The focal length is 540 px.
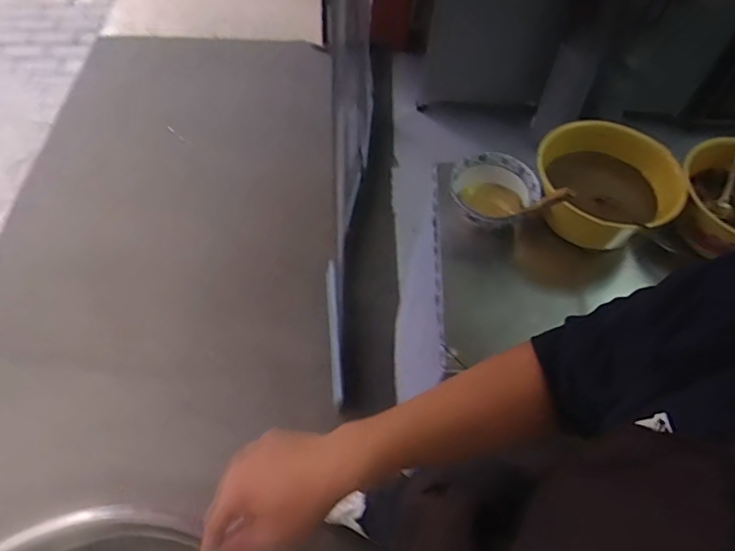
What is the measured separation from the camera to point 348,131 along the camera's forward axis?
2097 mm

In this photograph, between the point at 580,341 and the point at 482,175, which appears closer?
the point at 580,341

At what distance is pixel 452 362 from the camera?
2.995 ft

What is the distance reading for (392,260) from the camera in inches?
82.46

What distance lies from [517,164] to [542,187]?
0.066 m

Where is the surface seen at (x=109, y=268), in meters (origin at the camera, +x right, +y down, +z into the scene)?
(-0.819, -0.022, 1.725)

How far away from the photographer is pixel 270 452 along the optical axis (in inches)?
18.69

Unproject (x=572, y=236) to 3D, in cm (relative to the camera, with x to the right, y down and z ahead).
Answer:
(38.2, -7.3, 101.0)

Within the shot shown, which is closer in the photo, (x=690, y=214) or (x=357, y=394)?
(x=690, y=214)

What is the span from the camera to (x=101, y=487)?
1.635 meters

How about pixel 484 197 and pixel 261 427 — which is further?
pixel 261 427

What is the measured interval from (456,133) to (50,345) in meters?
1.752

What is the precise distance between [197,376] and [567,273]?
45.69 inches

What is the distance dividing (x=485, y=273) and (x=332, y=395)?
2.746 ft

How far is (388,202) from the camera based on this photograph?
87.92 inches

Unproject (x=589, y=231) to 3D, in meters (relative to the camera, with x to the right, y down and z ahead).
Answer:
(0.398, -0.079, 0.973)

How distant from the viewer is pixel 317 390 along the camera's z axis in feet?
5.541

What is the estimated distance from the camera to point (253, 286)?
1783 mm

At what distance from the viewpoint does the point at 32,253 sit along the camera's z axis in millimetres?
1657

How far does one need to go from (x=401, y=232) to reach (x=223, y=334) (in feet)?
2.695

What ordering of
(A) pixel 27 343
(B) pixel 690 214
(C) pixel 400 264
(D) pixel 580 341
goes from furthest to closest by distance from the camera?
(C) pixel 400 264 > (A) pixel 27 343 > (B) pixel 690 214 > (D) pixel 580 341

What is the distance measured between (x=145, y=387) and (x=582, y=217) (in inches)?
52.60

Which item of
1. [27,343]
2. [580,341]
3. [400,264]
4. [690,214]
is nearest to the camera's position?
[580,341]
